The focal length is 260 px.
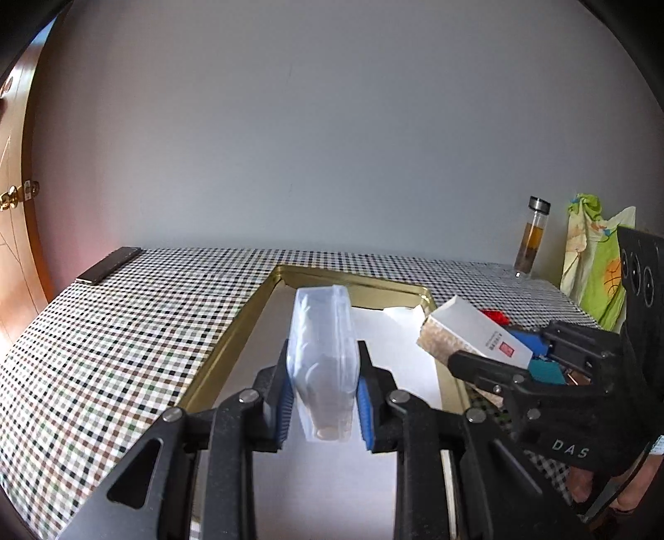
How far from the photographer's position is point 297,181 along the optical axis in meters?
0.476

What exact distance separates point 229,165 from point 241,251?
18.5cm

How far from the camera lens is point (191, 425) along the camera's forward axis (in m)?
0.062

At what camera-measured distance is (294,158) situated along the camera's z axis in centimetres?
45.5

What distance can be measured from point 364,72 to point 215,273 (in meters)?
0.476

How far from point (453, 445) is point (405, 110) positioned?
0.551 meters

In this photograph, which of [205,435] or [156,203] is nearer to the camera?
[205,435]

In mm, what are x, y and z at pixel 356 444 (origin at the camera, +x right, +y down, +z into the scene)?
(21, 108, 145)

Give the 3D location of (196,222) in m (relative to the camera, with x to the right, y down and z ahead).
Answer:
(-0.285, -0.135, 0.498)

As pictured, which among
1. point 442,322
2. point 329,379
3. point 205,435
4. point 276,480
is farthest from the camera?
point 442,322

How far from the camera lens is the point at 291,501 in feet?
0.344

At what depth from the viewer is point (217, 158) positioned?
441 millimetres

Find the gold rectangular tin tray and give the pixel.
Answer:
(249, 320)

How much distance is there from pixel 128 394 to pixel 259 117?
49.6 cm

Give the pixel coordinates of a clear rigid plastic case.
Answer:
[326, 362]

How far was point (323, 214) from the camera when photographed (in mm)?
509

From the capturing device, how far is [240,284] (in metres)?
0.340

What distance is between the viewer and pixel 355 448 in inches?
5.60
